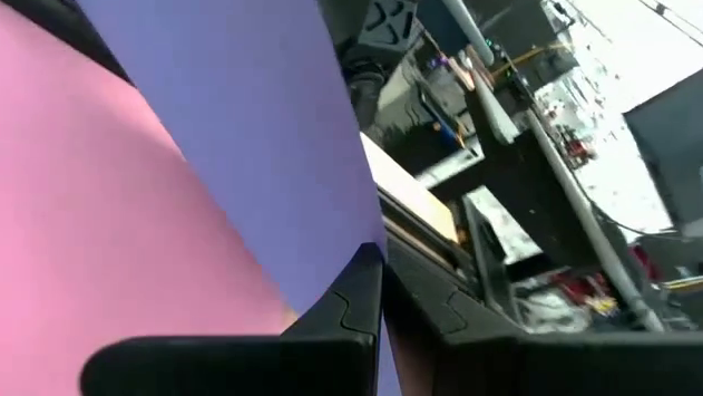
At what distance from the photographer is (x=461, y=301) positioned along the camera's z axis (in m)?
0.069

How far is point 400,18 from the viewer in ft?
0.790

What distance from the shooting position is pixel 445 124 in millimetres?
2219

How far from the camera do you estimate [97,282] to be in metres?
0.187

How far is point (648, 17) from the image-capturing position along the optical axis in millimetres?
3433

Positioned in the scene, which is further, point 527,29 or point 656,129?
point 527,29

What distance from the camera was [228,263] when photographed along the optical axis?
254 mm

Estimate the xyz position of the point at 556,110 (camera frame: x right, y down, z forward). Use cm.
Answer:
(218.1, -92.5, 383.4)

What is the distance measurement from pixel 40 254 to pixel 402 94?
7.290 ft

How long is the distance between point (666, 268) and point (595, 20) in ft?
8.825

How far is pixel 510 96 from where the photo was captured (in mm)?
3874

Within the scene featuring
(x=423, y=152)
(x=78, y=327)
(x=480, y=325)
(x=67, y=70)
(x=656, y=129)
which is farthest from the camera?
(x=423, y=152)

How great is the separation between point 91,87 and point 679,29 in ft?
15.340

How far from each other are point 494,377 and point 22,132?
253 millimetres

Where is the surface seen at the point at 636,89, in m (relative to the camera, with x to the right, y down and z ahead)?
(2.756, -1.045, 3.475)

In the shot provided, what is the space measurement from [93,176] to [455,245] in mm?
460

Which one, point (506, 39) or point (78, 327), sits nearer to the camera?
point (78, 327)

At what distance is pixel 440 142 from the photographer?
90.01 inches

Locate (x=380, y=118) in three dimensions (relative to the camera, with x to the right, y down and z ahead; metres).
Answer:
(0.188, -0.514, 2.355)

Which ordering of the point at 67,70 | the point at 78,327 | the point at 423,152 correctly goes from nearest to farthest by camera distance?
the point at 78,327
the point at 67,70
the point at 423,152

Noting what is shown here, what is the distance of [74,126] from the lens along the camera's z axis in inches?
8.46

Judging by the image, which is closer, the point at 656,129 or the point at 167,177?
the point at 167,177

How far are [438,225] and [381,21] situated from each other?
0.398m
